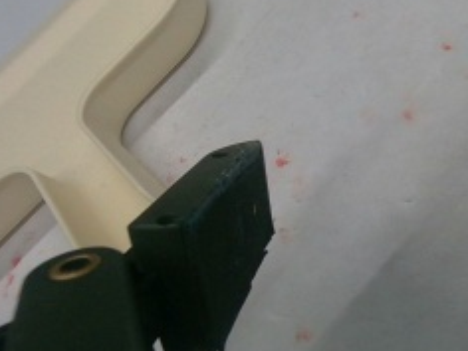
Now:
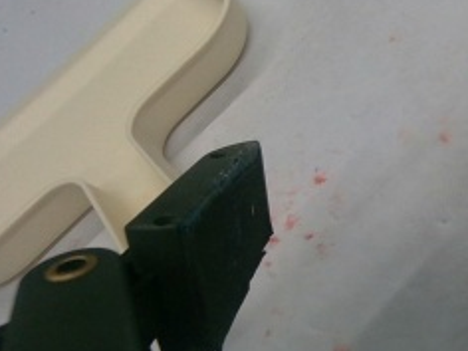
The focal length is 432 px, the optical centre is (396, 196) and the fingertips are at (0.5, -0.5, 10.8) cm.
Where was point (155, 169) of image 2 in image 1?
[108, 156]
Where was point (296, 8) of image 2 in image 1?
out of view
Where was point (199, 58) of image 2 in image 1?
[153, 38]
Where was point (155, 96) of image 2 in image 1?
[108, 79]
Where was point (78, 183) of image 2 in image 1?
[27, 173]
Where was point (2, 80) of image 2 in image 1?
out of view
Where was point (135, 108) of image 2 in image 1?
[86, 92]
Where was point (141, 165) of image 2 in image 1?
[95, 153]
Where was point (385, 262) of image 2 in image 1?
[350, 245]
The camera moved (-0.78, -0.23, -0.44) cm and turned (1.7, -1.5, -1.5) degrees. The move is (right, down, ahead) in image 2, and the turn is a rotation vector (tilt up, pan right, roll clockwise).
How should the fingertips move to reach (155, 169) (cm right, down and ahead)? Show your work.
Same point in image 1: (108, 156)
Lens distortion: small
Corrected for the turn = (108, 156) rotated by (-1.7, 1.5, 1.5) degrees = (126, 162)
Shift in x = 126 - 155 = -29 px
Pixels from centre = 126 - 396 = -270 px
Depth = (focal length · move right - pixels from centre · move ahead) / shift = (432 · (-0.78) - (-270) · (-0.44)) / (-29) = (-336.96 - 118.8) / (-29) = -455.76 / (-29) = 15.7 cm
Right of the camera = (x - centre x) · depth / focal length = (155 - 396) · 15.7 / 432 = -8.8 cm
Down from the camera = (y - centre y) · depth / focal length = (169 - 196) · 15.7 / 432 = -1.0 cm
From the fingertips = (right, down, depth) - fingertips = (-8.8, -1.0, 15.7) - (0.5, -0.5, 10.8) = (-9.3, -0.5, 4.9) cm
Between the fingers? no
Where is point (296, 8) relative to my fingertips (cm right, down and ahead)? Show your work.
Same point in image 1: out of view, so can't triangulate
Depth by eye ≈ 19.8 cm
Right of the camera = (x - centre x) · depth / focal length = (296 - 396) · 19.8 / 432 = -4.6 cm
Down from the camera = (y - centre y) · depth / focal length = (8 - 196) · 19.8 / 432 = -8.6 cm
From the fingertips = (right, down, depth) - fingertips = (-4.6, -8.6, 19.8) - (0.5, -0.5, 10.8) = (-5.1, -8.1, 9.0) cm
Between the fingers? no
